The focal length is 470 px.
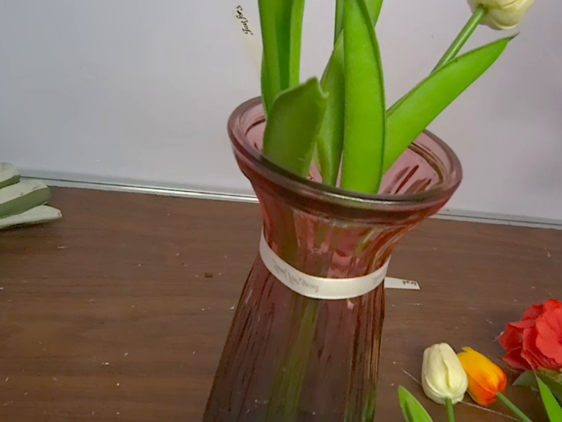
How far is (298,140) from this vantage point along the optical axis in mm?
163

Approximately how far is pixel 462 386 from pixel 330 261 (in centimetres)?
22.8

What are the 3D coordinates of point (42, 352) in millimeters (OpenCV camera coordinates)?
(-164, 93, 357)

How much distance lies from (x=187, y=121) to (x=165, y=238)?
13.9cm

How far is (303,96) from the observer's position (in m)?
0.148

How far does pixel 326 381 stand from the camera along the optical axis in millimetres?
222

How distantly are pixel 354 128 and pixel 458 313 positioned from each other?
320mm

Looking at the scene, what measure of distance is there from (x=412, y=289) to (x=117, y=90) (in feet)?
1.214

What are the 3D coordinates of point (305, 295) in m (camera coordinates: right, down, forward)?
(0.012, 0.034, 0.201)

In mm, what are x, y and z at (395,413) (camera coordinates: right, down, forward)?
(90, 145, 352)

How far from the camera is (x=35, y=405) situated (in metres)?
0.323

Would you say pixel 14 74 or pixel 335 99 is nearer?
pixel 335 99

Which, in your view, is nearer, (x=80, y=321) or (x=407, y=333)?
(x=80, y=321)

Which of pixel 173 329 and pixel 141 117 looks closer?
pixel 173 329

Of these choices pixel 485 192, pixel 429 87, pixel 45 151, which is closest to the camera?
pixel 429 87

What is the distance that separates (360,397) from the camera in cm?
23.7

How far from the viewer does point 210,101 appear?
1.761 ft

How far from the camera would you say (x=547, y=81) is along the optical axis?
54.0cm

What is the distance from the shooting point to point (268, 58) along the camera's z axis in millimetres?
168

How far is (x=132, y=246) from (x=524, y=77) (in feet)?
1.569

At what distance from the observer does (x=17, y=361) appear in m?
0.349

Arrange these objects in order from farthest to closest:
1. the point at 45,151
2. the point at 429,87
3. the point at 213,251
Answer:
1. the point at 45,151
2. the point at 213,251
3. the point at 429,87

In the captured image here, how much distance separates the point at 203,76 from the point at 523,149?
41.8 centimetres
